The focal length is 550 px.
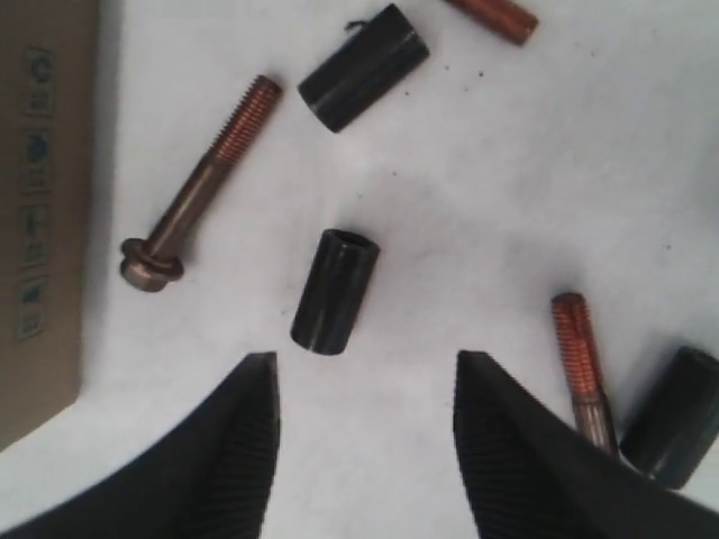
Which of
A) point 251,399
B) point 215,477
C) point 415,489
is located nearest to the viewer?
point 215,477

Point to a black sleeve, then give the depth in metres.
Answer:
(334, 290), 0.153 metres

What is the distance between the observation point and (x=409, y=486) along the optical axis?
172 millimetres

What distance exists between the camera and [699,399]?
139 mm

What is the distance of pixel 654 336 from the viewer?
154 mm

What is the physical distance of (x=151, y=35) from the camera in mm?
169

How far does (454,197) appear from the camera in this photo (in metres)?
0.159

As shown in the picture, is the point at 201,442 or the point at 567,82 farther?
the point at 567,82

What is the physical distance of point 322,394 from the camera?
6.83 inches

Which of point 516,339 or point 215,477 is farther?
point 516,339

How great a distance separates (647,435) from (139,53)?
179 mm

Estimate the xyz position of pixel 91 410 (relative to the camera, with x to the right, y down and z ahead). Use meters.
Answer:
(-0.090, 0.055, 0.188)

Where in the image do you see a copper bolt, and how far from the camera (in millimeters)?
(203, 202), 162 millimeters

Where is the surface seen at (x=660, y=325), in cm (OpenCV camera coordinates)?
(8.2, 2.2, 15.3)

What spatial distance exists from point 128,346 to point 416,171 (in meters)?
0.109

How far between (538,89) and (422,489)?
0.402 ft

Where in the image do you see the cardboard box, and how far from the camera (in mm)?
(39,225), 161 mm

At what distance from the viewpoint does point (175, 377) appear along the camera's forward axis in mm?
181

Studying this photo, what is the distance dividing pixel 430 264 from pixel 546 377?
4.6cm

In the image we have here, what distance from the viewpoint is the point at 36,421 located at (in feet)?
0.568
